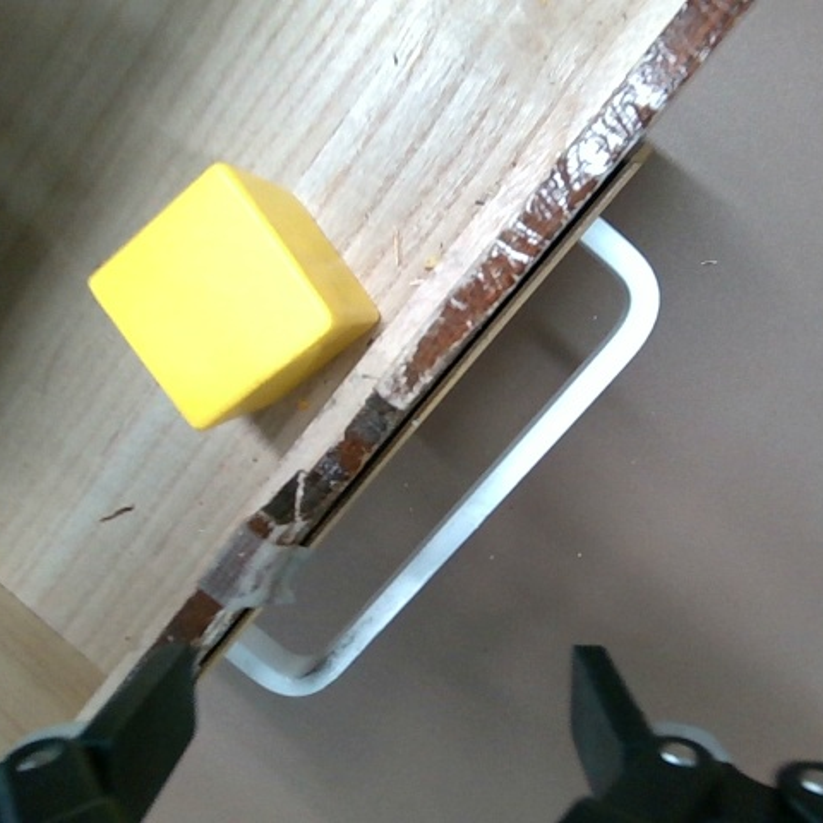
[request] Which ways, and how much each, should the gripper shift so its fingertips land on the white handle at [539, 439]? Give it in cm. Tell me briefly.
[reply] I'd say 4.3 cm right, 5.4 cm up and 3.1 cm forward.
